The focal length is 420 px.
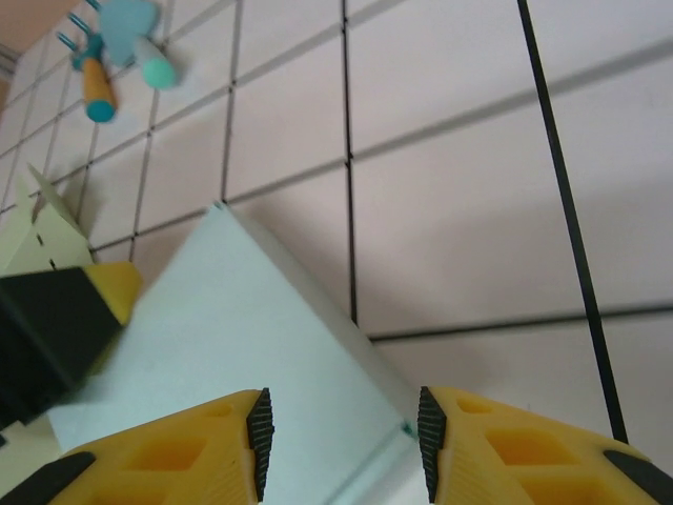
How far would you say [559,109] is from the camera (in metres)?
0.18

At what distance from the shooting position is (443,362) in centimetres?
17.4

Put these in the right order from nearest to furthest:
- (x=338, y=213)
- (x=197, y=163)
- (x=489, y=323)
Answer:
1. (x=489, y=323)
2. (x=338, y=213)
3. (x=197, y=163)

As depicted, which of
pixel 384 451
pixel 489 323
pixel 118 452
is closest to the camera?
pixel 118 452

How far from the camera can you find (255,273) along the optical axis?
18.8 cm

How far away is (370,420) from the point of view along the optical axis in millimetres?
153

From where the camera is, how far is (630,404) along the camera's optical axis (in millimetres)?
137

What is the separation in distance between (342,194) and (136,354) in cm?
13.4

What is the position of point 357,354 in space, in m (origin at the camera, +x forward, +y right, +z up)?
(0.168, 0.008, -0.039)

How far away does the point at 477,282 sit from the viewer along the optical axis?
17.6 centimetres

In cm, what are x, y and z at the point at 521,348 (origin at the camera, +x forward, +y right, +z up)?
(16.0, 7.1, -3.5)

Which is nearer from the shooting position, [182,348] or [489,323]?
[489,323]

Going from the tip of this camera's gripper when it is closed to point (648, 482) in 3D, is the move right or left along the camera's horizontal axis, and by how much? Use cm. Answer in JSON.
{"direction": "right", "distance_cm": 3.9}

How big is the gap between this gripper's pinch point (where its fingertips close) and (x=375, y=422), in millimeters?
66

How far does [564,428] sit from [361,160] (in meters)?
0.18

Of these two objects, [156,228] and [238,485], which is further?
[156,228]

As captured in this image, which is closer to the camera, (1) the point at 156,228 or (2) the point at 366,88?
(2) the point at 366,88

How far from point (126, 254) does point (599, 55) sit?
1.083 ft

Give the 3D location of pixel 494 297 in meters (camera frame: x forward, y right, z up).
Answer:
(0.170, 0.065, -0.017)

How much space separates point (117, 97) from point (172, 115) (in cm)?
11.7

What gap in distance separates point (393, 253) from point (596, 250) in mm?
84

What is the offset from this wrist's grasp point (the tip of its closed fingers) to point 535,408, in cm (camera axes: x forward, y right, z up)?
(5.8, 7.1, -2.1)

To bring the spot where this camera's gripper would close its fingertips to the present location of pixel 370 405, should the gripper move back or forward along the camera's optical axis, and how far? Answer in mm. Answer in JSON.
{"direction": "forward", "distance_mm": 61}

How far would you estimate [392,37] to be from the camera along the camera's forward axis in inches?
9.44

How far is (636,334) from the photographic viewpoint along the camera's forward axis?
5.56 inches

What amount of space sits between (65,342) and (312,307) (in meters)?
0.12

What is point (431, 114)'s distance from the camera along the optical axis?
0.21 metres
